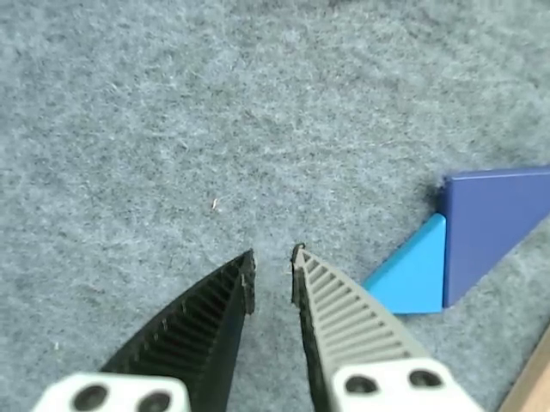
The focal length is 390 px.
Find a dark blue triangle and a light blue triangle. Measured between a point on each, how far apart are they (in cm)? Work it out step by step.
Dark blue triangle: at (491, 214), depth ≈ 12.7 cm
Light blue triangle: at (412, 276), depth ≈ 13.2 cm
Gap across the image ≈ 3.2 cm
Depth gap = 13.2 − 12.7 = 0.5 cm
Distance = √(gap across the image² + depth gap²) = √(3.2² + 0.5²) = 3.2 cm
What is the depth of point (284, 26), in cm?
12.6
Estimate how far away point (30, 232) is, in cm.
14.1
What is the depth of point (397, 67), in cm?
12.8
